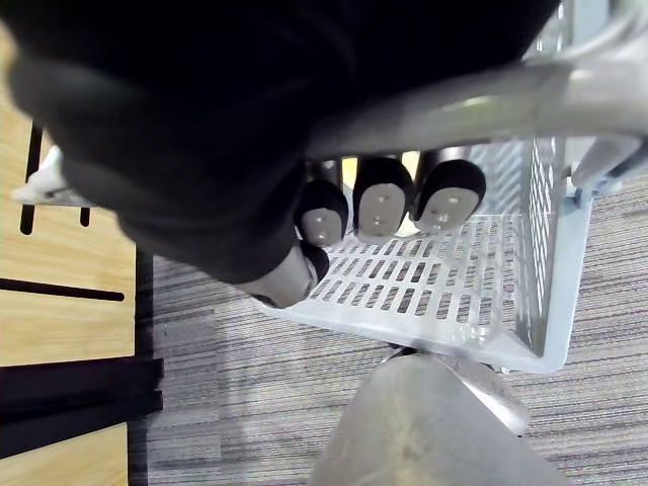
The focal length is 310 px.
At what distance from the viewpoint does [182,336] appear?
2.327 feet

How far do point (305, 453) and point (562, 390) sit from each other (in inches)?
18.27

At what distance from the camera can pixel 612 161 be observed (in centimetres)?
7.8

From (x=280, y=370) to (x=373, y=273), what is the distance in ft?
1.385

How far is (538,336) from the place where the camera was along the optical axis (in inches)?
7.16

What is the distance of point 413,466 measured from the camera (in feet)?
0.306

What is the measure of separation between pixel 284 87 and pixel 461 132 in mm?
38

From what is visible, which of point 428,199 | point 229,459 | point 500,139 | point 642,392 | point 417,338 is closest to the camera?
point 500,139

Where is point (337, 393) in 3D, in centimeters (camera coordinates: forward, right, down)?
(60.2, 4.2, 27.3)

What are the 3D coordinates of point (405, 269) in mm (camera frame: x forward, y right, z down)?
(299, 87, 15)

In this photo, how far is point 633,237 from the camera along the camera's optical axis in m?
0.489

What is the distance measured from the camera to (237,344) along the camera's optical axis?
26.50 inches

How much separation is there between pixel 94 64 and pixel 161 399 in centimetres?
81.5

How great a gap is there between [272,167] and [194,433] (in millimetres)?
772

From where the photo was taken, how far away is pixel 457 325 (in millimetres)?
222

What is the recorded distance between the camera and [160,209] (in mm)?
62

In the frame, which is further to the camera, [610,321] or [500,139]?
[610,321]

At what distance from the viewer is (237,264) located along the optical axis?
83 mm

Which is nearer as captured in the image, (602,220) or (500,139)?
(500,139)

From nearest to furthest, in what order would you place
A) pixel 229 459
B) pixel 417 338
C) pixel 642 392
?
pixel 417 338
pixel 642 392
pixel 229 459

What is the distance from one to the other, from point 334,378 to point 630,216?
57.9 cm

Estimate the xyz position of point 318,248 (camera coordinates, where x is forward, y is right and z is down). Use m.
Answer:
(0.122, 0.001, -0.002)

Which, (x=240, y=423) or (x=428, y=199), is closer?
(x=428, y=199)
